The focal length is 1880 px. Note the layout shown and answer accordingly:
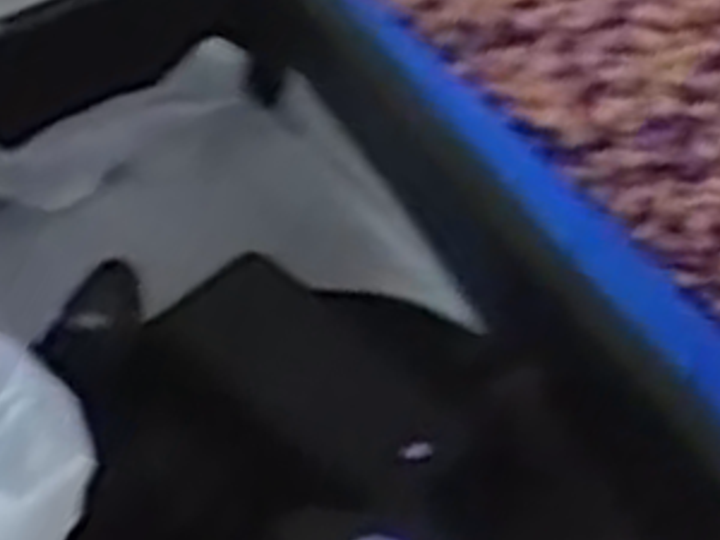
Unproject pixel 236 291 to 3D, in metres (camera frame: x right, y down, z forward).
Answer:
(-0.056, 0.010, 0.854)

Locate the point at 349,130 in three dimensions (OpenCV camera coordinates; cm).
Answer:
(-0.5, -6.7, 90.4)

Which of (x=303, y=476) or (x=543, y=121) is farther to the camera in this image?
(x=543, y=121)

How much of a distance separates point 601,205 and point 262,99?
20.82 inches

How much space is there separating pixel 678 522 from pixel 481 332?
158 millimetres

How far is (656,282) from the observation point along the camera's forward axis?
1341 millimetres

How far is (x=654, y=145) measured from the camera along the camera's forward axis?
4.749ft

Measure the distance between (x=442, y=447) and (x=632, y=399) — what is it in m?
0.099

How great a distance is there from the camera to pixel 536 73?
1.512m

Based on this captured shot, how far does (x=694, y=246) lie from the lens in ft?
4.536

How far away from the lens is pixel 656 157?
1.441 metres

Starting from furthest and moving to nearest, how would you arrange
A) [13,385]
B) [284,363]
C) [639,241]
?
[639,241] → [284,363] → [13,385]

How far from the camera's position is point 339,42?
2.939 ft

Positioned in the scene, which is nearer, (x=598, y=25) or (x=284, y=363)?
(x=284, y=363)

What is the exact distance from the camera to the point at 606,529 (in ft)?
2.497

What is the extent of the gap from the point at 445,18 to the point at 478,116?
159mm

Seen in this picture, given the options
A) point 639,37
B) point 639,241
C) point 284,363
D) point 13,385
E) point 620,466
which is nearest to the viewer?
point 13,385

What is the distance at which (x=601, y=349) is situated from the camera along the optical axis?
2.513 feet

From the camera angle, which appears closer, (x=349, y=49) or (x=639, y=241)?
(x=349, y=49)

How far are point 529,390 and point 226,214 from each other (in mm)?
197

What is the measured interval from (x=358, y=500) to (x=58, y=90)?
26.1 cm

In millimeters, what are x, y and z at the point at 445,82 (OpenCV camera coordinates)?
(68, -150, 1510)

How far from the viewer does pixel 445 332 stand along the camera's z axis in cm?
85.1
